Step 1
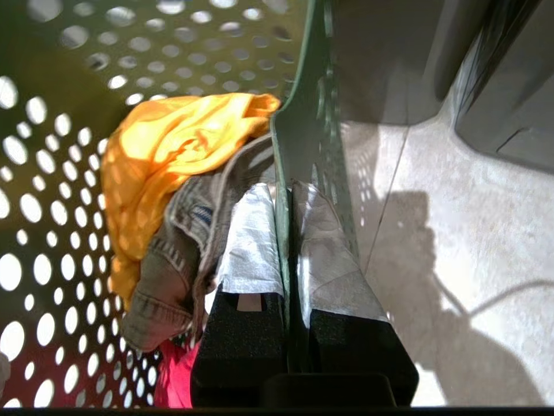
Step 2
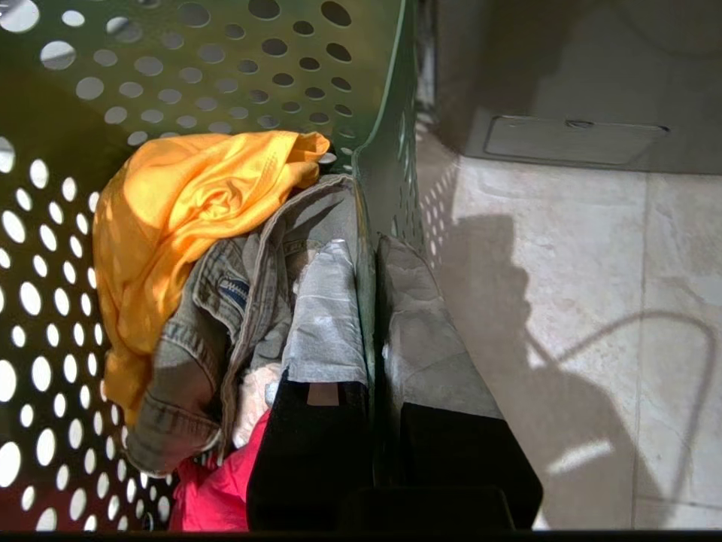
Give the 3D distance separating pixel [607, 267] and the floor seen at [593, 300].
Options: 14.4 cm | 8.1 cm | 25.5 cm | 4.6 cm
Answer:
4.6 cm
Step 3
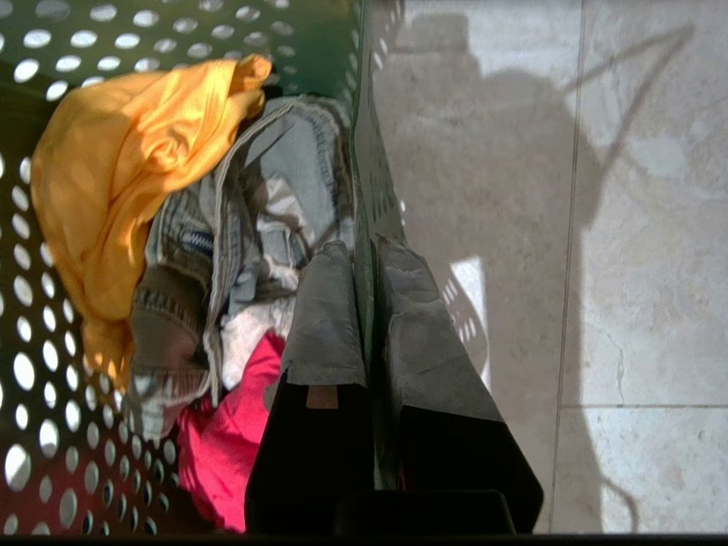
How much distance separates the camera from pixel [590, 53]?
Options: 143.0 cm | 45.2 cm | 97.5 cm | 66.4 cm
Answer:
45.2 cm
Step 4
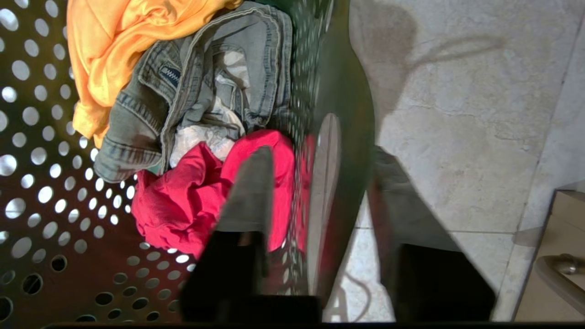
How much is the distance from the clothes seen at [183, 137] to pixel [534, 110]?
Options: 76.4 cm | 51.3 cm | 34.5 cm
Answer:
51.3 cm
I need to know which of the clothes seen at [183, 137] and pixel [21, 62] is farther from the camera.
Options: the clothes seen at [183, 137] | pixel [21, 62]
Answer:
the clothes seen at [183, 137]
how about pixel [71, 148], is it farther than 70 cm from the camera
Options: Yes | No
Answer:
No
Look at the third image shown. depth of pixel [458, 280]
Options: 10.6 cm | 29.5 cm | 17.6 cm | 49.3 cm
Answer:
49.3 cm
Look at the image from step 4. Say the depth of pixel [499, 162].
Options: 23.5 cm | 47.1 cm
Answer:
47.1 cm
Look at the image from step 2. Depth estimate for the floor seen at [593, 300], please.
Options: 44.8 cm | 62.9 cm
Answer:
62.9 cm
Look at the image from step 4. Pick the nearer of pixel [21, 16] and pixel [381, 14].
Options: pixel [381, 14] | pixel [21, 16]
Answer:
pixel [21, 16]
